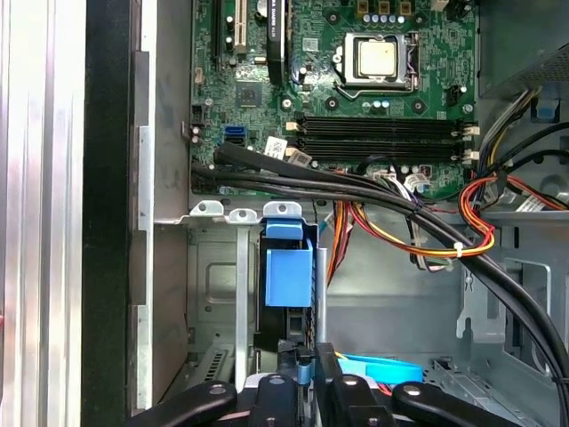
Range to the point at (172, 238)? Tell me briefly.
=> Somewhere near 26.7 cm.
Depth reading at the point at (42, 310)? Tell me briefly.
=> Roughly 31.4 cm.
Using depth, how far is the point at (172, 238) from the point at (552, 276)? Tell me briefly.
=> It's about 25.7 cm.
